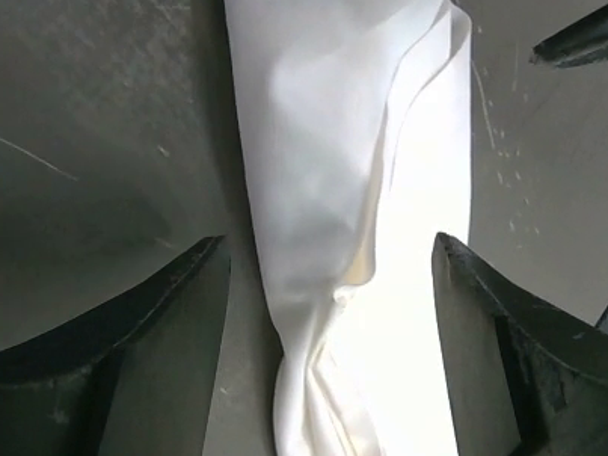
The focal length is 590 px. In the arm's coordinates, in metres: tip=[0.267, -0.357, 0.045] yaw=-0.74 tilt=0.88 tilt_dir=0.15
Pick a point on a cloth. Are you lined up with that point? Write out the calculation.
Cloth: pixel (352, 43)
Spot straight below the gripper: (301, 239)
Gap right in the picture: about 0.005 m
Gap up in the picture: about 0.052 m
Picture right, in the arm's axes = (cos(yaw), sin(yaw)) = (cos(-0.74), sin(-0.74)) = (0.738, -0.674)
Picture up, in the arm's axes = (-sin(yaw), cos(yaw)) = (0.674, 0.738)
Move = gap right * picture right + gap up * picture up = 0.005 * (0.738, -0.674) + 0.052 * (0.674, 0.738) = (0.039, 0.035) m
Target = tip + move = (0.267, -0.357) + (0.039, 0.035) = (0.306, -0.322) m
Length of the move = sqrt(0.039^2 + 0.035^2) = 0.052 m
Lined up (within 0.02 m)? 0.052 >= 0.02, so no
